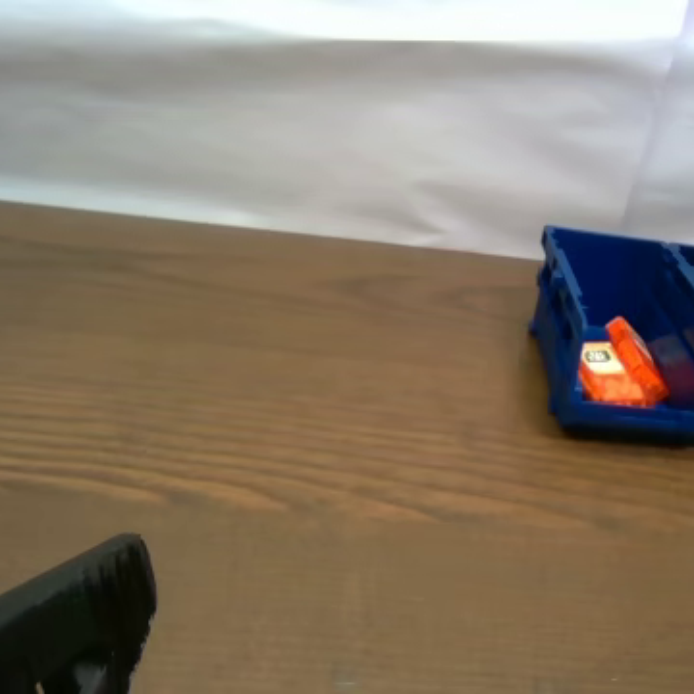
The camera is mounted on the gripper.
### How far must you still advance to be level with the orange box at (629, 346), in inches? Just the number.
13.1

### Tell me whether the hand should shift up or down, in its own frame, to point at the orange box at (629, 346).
down

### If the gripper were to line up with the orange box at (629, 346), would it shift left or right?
right

